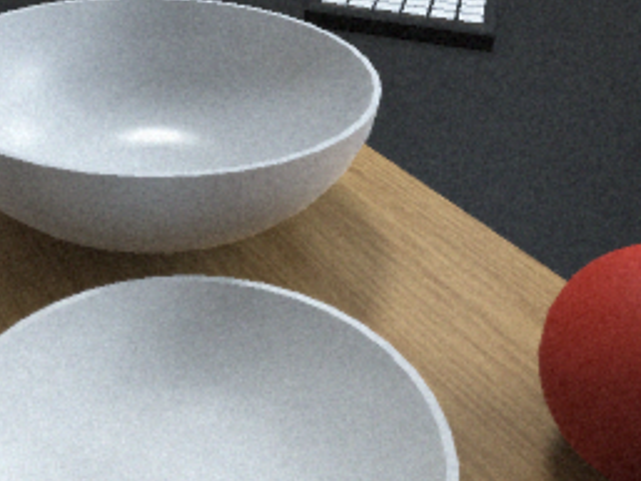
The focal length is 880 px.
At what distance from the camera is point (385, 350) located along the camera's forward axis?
10.70 inches

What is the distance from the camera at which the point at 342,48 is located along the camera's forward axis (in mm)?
401

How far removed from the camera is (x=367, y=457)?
0.855 feet

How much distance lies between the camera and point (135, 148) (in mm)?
419

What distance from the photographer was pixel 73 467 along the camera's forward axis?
25.5 cm

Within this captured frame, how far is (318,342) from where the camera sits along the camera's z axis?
0.28 m

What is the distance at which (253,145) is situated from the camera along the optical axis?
42.2cm

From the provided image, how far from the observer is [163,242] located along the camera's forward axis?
0.31 metres

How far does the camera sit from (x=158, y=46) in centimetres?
44.2
